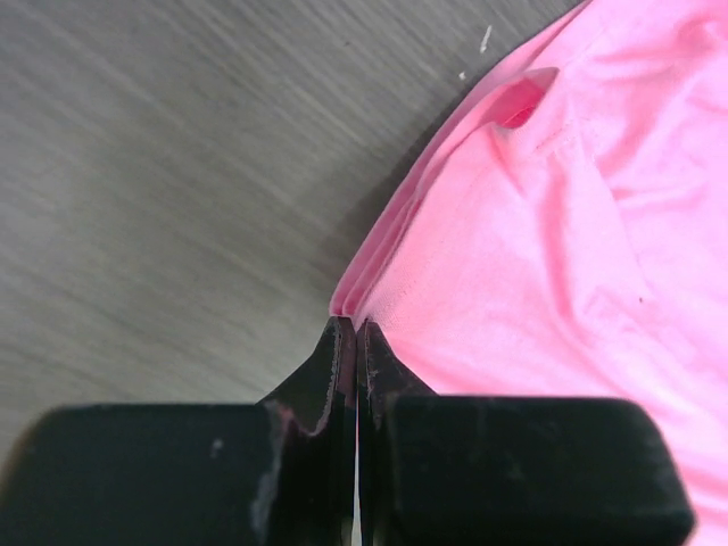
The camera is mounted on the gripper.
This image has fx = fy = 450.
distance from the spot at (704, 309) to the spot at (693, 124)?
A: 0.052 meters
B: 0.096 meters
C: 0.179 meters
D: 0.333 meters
B
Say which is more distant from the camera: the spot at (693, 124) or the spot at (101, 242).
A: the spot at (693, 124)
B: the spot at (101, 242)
A
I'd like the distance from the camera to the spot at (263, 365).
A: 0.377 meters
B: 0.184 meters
B
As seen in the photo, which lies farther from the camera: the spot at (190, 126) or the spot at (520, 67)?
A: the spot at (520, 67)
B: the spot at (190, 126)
A
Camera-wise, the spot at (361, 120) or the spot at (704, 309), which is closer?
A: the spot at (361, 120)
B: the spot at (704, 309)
A
